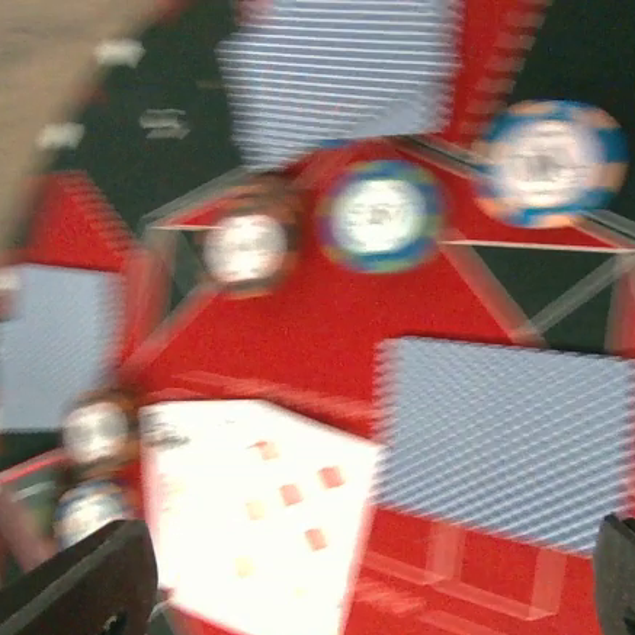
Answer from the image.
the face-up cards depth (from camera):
24 cm.
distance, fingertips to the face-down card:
11 cm.
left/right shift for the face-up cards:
Left by 5 cm.
